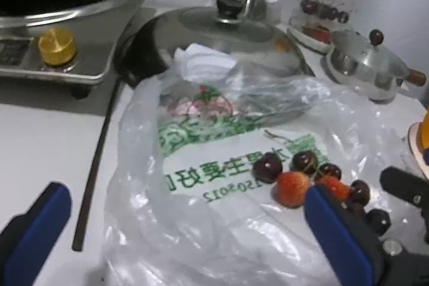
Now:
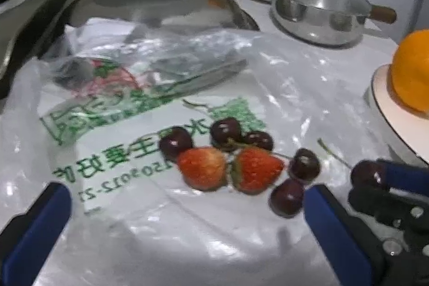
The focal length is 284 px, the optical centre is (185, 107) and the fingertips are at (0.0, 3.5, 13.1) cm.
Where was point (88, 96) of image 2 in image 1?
[184, 115]
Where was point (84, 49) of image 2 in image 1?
[191, 74]
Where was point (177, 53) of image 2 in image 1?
[270, 91]
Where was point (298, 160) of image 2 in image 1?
[355, 189]
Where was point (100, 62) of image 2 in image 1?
[205, 88]
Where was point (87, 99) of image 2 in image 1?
[183, 118]
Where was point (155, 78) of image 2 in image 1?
[247, 109]
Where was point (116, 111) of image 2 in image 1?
[210, 132]
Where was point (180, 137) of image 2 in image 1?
[272, 161]
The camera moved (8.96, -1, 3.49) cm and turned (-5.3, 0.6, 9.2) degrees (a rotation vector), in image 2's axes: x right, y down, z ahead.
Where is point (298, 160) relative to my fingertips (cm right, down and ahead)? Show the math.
Same point in image 1: (355, 189)
Lens distortion: too large to triangulate
Depth ≈ 19.8 cm
Right of the camera ≈ 8.5 cm
Down from the camera ≈ 3.9 cm
From the fingertips = (right, down, depth) − fingertips = (8.5, 3.9, 19.8) − (0.0, 3.5, 13.1) = (8.5, 0.4, 6.7) cm
Would closing now pinch that exact spot? no
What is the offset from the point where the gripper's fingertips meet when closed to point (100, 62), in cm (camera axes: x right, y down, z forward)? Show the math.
Same point in image 1: (205, 88)
Lens distortion: small
With the camera's turn undone = (205, 88) rotated by (5.3, -0.6, -9.2) degrees = (197, 59)
Disparity in x = 197 − 100 = 97 px
Pixels from centre = 197 − 185 = 12 px
Depth = (focal length × move right − pixels from centre × move ahead) / disparity = (284 × 8.96 − 12 × 3.49) / 97 = (2544.64 − 41.88) / 97 = 2502.76 / 97 = 25.8 cm
Right of the camera ≈ -8.0 cm
Down from the camera ≈ -4.3 cm
From the fingertips = (right, down, depth) − fingertips = (-8.0, -4.3, 25.8) − (0.0, 3.5, 13.1) = (-8.0, -7.8, 12.7) cm
Would closing now pinch that exact spot? no
